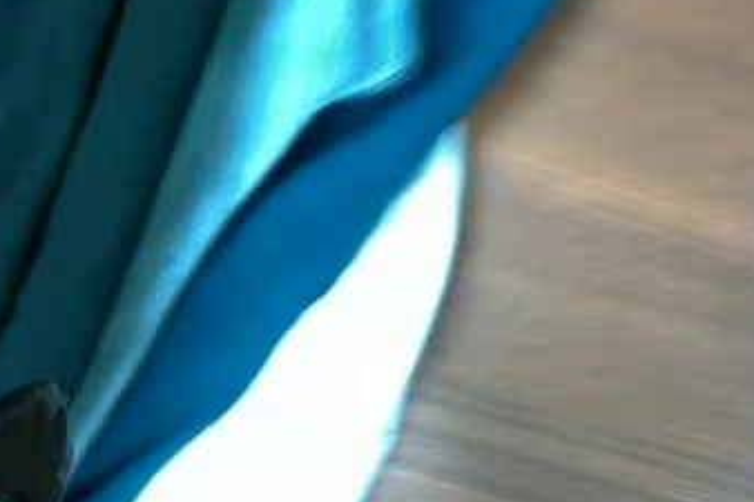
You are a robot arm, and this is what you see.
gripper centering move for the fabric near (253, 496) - 5 cm to the left and 11 cm down
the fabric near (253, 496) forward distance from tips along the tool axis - 8 cm
